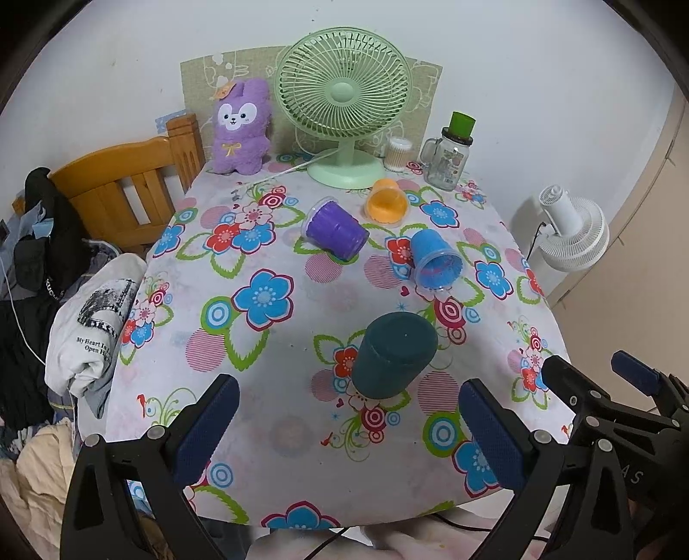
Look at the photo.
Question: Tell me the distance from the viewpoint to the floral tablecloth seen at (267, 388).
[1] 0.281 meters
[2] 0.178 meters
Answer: 1

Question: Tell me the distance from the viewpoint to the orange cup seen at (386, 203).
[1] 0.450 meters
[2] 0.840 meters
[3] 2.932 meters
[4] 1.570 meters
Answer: 1

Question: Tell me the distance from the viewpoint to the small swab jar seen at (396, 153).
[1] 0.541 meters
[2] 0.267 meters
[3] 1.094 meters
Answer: 1

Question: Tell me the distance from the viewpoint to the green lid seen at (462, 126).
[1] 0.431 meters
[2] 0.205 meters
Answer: 1

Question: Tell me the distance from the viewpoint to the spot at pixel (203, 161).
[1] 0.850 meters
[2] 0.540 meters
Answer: 2

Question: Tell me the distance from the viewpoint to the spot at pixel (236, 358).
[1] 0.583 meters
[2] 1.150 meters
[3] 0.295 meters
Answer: 3

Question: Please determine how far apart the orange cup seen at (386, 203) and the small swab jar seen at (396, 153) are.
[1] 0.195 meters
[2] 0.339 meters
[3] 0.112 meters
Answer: 1

